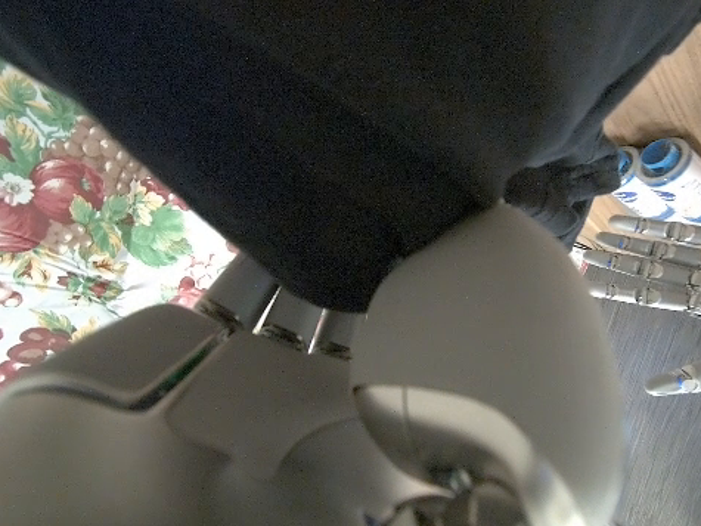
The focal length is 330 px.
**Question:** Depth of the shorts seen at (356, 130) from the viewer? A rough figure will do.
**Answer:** about 0.06 metres

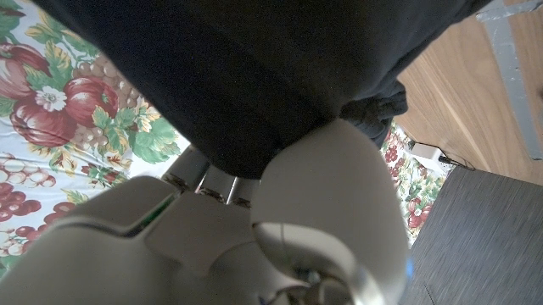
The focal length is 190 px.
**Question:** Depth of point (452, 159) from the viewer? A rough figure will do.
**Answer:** about 0.68 metres

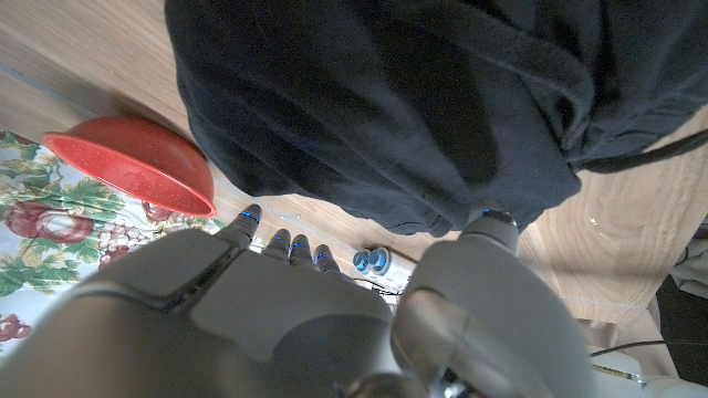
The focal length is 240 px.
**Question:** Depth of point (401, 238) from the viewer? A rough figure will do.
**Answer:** about 0.41 metres

